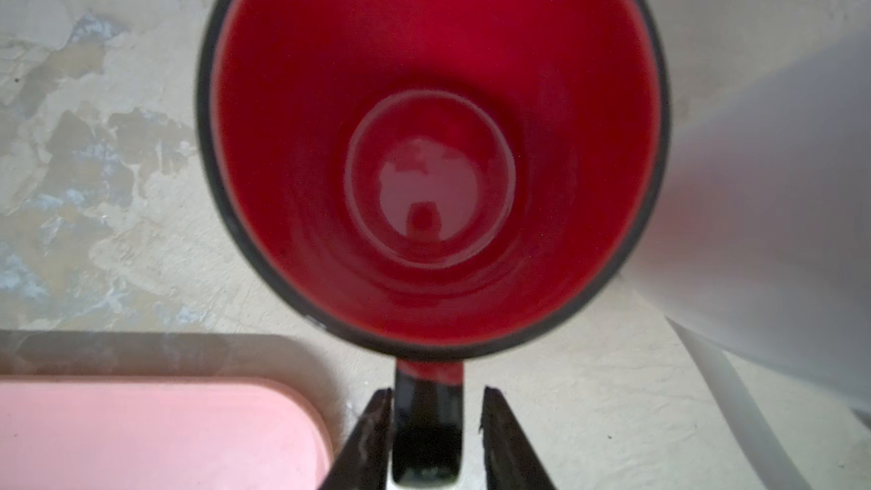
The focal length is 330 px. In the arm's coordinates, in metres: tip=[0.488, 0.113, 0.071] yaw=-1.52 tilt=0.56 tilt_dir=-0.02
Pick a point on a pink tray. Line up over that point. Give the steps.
Pink tray: pixel (86, 451)
Spot straight below the gripper: (434, 414)
Error right in the picture ≈ -0.137 m
Error up in the picture ≈ -0.030 m
Picture right, in the arm's axes = (cos(yaw), sin(yaw)) = (cos(-1.52), sin(-1.52)) = (0.051, -0.999)
Picture up, in the arm's axes = (-sin(yaw), cos(yaw)) = (0.999, 0.051)
Move = error right × picture right + error up × picture up = -0.137 × (0.051, -0.999) + (-0.030) × (0.999, 0.051) = (-0.037, 0.135) m
Target = tip + move = (0.488, 0.113) + (-0.037, 0.135) = (0.451, 0.248) m
Length of the move = √((-0.037)² + 0.135²) = 0.140 m
Lined up to begin with (within 0.02 m)? 0.140 ≥ 0.02, so no
